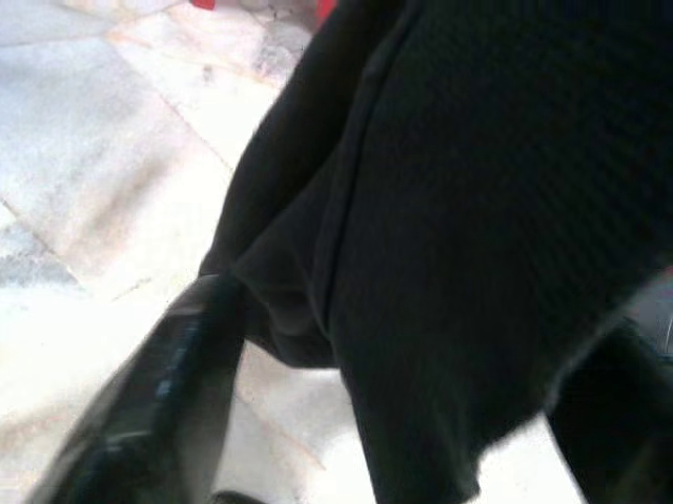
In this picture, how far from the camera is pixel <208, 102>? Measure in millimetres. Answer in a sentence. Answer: The range from the camera to pixel <208, 102> is 813 mm.
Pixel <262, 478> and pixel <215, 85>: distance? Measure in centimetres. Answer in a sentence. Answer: A string stretched from pixel <262, 478> to pixel <215, 85> would measure 69.6 cm.
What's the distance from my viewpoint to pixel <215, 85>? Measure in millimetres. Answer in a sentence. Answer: From where the picture was taken, pixel <215, 85> is about 832 mm away.
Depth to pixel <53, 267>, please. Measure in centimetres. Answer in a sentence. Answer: The estimated depth of pixel <53, 267> from the camera is 61.3 cm.
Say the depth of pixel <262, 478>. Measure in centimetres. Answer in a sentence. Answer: Pixel <262, 478> sits 59.2 cm from the camera.
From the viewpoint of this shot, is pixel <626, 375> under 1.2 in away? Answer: no
